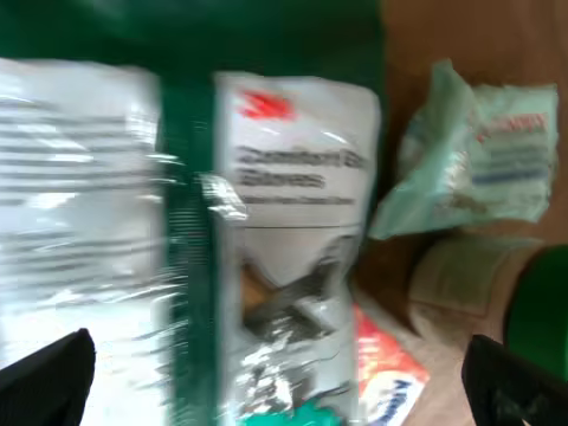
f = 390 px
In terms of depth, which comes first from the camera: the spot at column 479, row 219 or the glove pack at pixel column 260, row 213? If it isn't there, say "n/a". glove pack at pixel column 260, row 213
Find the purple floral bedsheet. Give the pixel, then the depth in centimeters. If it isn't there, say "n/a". n/a
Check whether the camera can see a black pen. no
